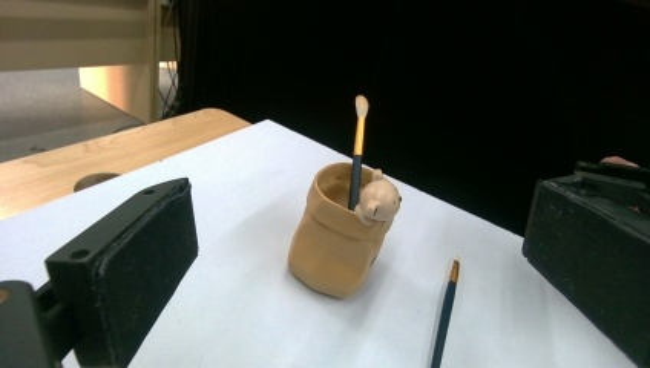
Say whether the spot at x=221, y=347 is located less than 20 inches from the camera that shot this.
yes
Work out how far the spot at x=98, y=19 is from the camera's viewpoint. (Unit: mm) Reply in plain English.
The spot at x=98, y=19 appears at a camera distance of 1344 millimetres.
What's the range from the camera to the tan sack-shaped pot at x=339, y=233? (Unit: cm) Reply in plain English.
The z-distance from the camera to the tan sack-shaped pot at x=339, y=233 is 23.0 centimetres.
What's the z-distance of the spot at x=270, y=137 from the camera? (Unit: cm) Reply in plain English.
The depth of the spot at x=270, y=137 is 46.1 centimetres.
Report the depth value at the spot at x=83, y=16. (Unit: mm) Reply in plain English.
The spot at x=83, y=16 lies at roughly 1295 millimetres from the camera.
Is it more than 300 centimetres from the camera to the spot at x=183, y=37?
no
